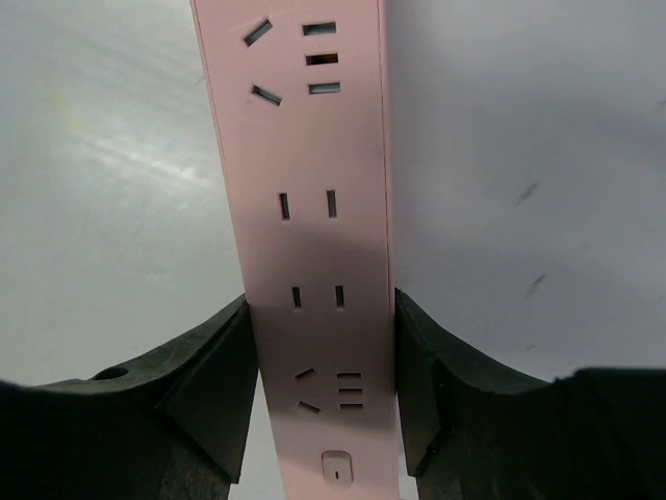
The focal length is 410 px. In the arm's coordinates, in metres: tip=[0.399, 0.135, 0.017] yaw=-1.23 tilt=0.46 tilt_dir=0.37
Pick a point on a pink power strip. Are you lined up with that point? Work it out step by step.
Pink power strip: pixel (295, 67)
Spot straight below the gripper: (326, 298)
Gap right in the picture ~ -0.005 m
Gap up in the picture ~ 0.077 m
Picture right, in the arm's axes = (cos(yaw), sin(yaw)) = (cos(-1.23), sin(-1.23)) = (0.334, -0.942)
Picture up, in the arm's axes = (-sin(yaw), cos(yaw)) = (0.942, 0.334)
Move = gap right * picture right + gap up * picture up = -0.005 * (0.334, -0.942) + 0.077 * (0.942, 0.334) = (0.071, 0.030) m
Target = tip + move = (0.399, 0.135) + (0.071, 0.030) = (0.470, 0.165) m
Distance to move = sqrt(0.071**2 + 0.030**2) = 0.077 m
Lined up (within 0.02 m)? 0.077 >= 0.02, so no
